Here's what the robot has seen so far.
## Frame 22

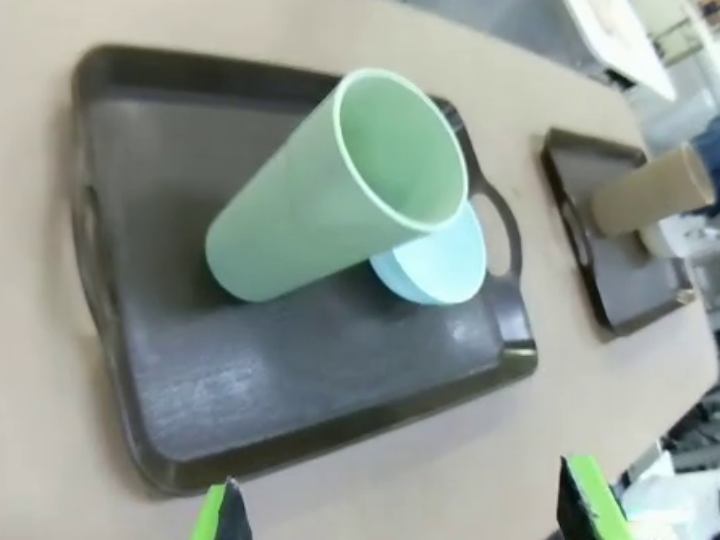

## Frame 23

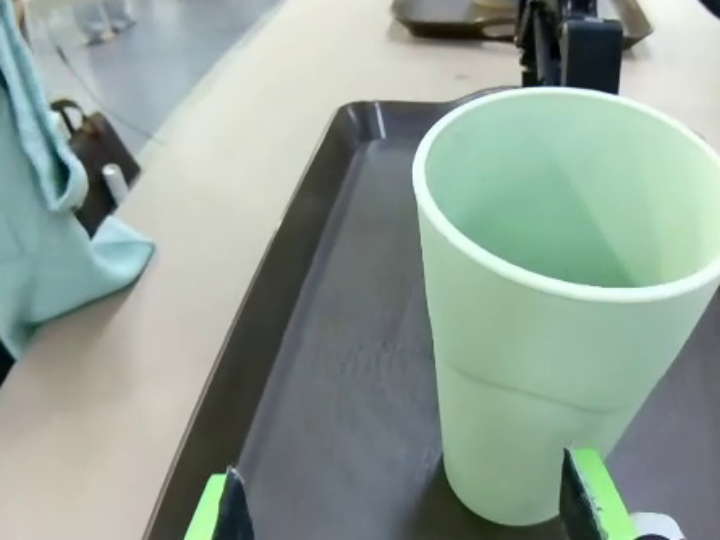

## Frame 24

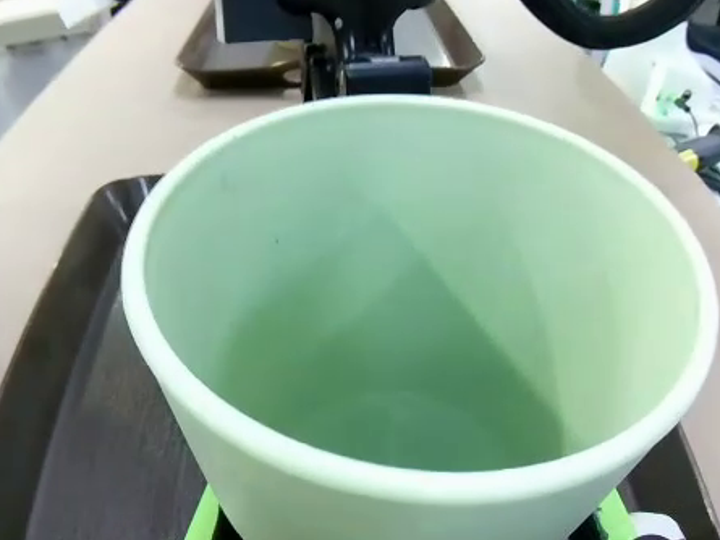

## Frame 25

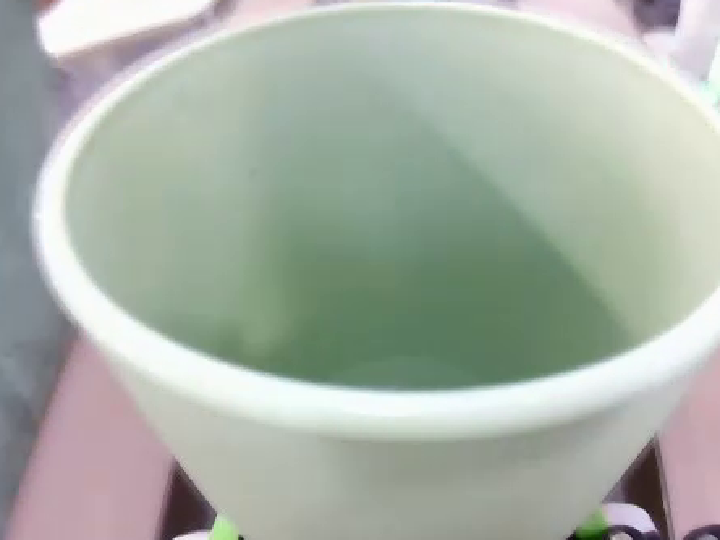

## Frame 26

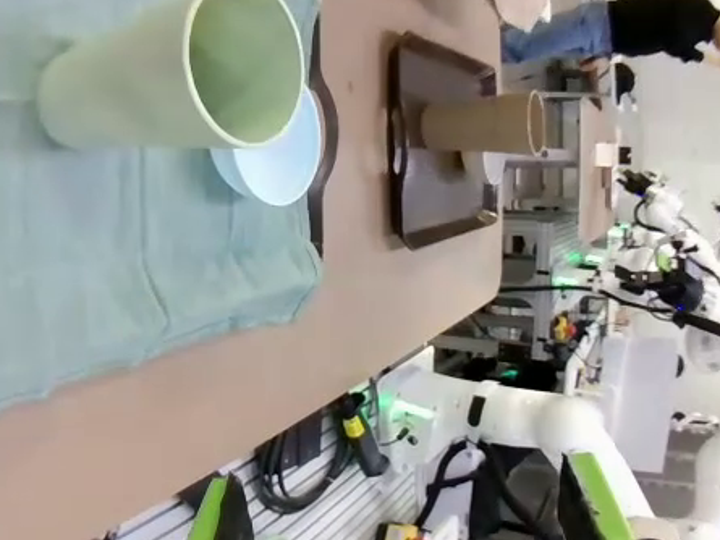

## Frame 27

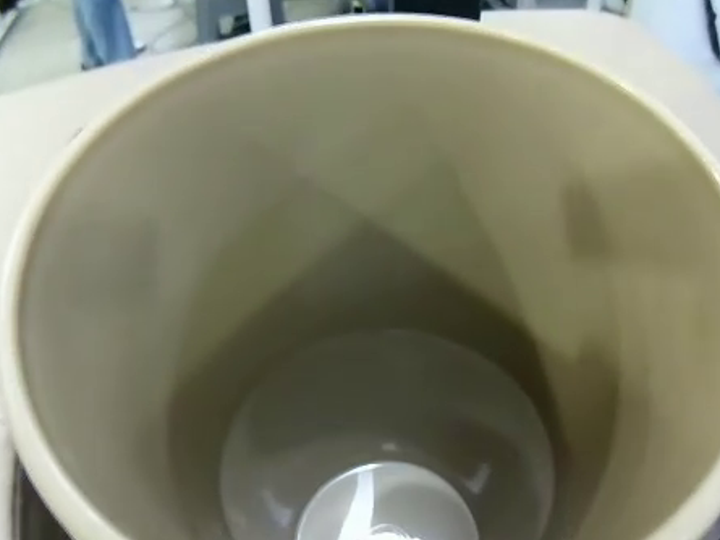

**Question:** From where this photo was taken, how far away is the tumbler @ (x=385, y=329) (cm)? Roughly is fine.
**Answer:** approx. 18 centimetres

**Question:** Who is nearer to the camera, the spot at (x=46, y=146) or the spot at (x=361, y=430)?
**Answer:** the spot at (x=361, y=430)

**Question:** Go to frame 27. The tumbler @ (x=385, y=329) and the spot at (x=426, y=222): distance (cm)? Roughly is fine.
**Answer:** approx. 4 centimetres

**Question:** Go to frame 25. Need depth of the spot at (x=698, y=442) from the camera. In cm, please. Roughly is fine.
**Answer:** approx. 31 centimetres

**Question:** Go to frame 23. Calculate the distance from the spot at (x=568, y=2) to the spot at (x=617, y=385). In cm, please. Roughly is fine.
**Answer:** approx. 20 centimetres

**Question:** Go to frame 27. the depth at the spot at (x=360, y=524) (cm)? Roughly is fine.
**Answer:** approx. 16 centimetres

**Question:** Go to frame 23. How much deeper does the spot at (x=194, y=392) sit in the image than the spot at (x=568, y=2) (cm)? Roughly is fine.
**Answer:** approx. 4 centimetres

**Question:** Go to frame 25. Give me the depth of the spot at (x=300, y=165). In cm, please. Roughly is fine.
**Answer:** approx. 12 centimetres

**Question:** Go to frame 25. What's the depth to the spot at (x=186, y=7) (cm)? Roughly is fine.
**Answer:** approx. 105 centimetres

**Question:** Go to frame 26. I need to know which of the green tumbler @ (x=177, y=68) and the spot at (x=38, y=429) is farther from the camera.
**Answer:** the spot at (x=38, y=429)

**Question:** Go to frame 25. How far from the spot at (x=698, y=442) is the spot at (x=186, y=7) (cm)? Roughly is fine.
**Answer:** approx. 112 centimetres

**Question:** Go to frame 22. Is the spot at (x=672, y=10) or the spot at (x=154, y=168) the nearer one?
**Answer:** the spot at (x=154, y=168)

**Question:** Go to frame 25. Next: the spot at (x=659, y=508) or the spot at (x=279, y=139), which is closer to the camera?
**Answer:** the spot at (x=279, y=139)

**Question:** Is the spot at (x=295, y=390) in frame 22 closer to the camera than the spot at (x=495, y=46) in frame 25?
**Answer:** nope

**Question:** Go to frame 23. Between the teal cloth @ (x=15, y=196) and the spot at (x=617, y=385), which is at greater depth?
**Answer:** the teal cloth @ (x=15, y=196)

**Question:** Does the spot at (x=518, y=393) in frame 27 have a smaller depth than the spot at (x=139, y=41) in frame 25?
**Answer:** yep

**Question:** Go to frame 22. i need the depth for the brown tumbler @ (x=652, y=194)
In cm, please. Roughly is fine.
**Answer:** approx. 68 centimetres

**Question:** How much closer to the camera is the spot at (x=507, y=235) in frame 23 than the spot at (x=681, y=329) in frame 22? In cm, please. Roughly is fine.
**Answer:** 71 centimetres

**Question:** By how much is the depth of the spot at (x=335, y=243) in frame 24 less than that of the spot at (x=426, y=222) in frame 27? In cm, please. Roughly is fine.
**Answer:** 2 centimetres

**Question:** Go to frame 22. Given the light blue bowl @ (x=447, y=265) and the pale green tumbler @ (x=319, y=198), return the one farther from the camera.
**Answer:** the light blue bowl

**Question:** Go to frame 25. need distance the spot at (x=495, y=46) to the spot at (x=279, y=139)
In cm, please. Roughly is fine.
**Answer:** approx. 5 centimetres

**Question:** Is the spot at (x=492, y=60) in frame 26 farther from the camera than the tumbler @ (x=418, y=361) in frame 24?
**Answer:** yep

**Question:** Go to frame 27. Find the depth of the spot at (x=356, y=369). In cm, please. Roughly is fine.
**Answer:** approx. 18 centimetres

